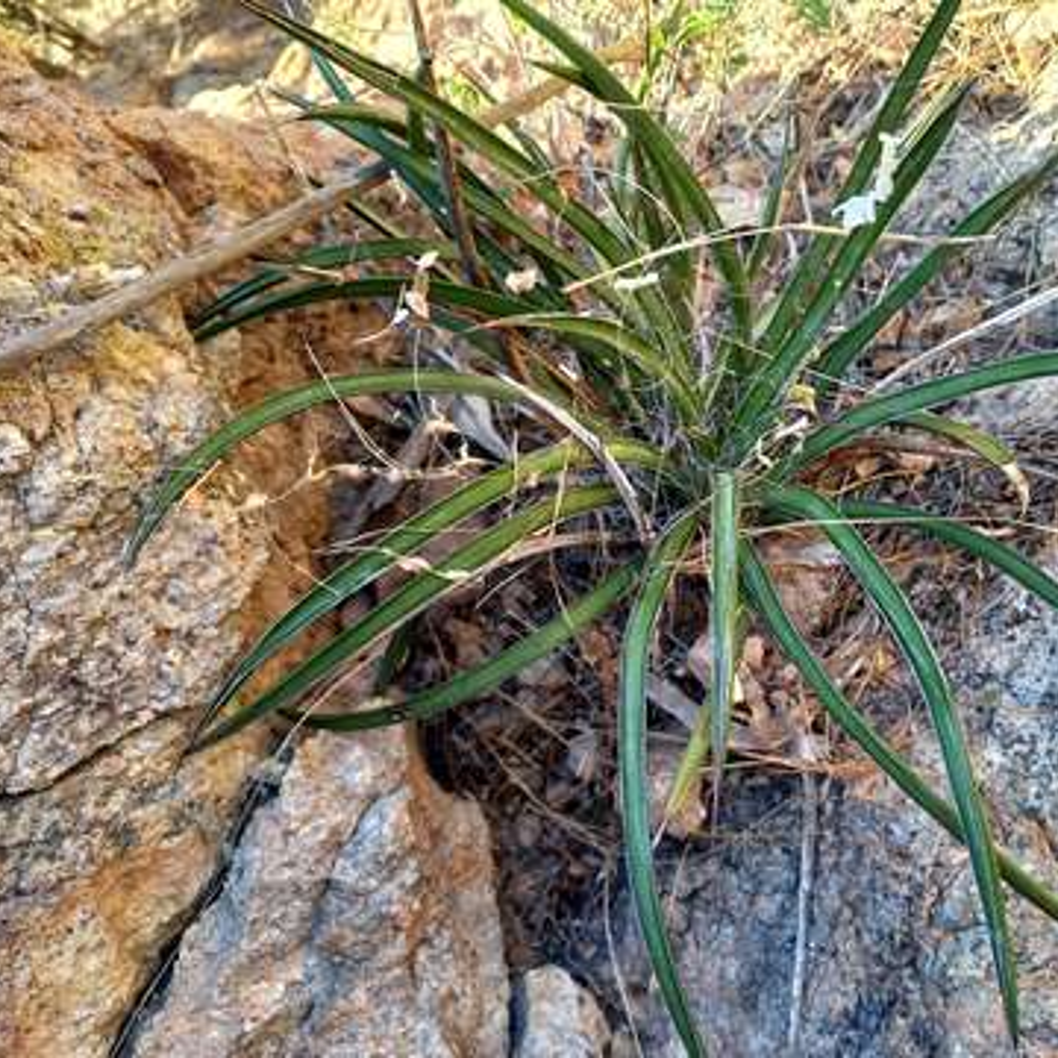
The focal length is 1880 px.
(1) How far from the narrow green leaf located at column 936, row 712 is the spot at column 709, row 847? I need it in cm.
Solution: 15.3 centimeters.
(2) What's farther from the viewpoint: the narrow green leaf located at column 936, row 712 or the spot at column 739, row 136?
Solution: The spot at column 739, row 136.
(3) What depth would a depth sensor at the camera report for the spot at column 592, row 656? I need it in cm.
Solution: 82.8 centimeters.
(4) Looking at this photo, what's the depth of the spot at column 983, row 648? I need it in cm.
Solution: 80.4 centimeters.
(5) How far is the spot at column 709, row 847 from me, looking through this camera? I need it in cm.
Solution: 81.2 centimeters.
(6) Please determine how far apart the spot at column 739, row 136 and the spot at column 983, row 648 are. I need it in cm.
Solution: 35.1 centimeters.
